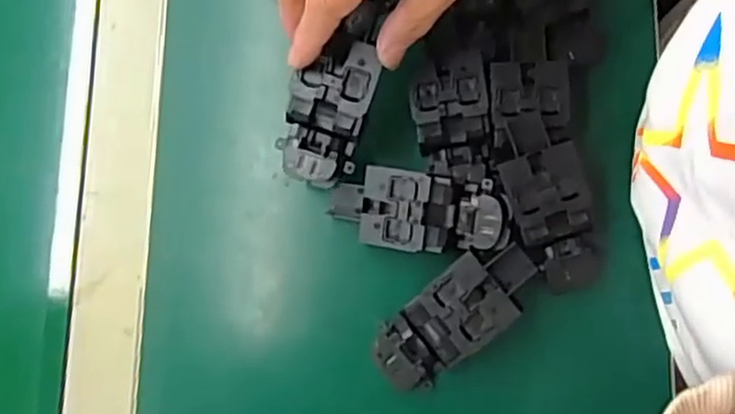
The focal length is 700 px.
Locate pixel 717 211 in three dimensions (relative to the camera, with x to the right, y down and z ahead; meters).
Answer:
(0.146, 0.002, 0.278)

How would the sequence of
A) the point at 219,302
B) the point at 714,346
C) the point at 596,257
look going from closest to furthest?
the point at 714,346
the point at 596,257
the point at 219,302

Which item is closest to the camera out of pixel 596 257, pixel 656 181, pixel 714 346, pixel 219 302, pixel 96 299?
pixel 714 346

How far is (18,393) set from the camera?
0.78 m

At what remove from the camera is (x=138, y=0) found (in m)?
0.44

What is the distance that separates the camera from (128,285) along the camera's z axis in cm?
41.9

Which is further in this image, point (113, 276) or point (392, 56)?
point (113, 276)

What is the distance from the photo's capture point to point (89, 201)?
16.71 inches

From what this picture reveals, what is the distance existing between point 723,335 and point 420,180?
0.17 meters

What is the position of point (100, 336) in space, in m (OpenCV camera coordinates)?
(-0.150, 0.073, 0.417)

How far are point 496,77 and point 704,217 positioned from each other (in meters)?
0.14

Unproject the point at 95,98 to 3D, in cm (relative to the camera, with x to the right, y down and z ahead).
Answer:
(-16.1, -6.5, 43.2)

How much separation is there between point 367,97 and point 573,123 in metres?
0.12

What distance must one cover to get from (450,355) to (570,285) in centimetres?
7.8

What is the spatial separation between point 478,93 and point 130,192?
0.21 m

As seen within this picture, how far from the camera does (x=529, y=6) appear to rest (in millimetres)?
393

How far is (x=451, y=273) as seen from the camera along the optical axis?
0.38m

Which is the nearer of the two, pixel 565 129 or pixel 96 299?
pixel 565 129

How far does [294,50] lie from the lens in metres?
0.35

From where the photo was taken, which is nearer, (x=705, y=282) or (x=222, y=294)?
(x=705, y=282)

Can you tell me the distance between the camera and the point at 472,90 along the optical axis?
0.39 m

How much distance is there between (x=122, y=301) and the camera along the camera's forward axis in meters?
0.42

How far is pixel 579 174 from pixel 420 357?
0.436 ft
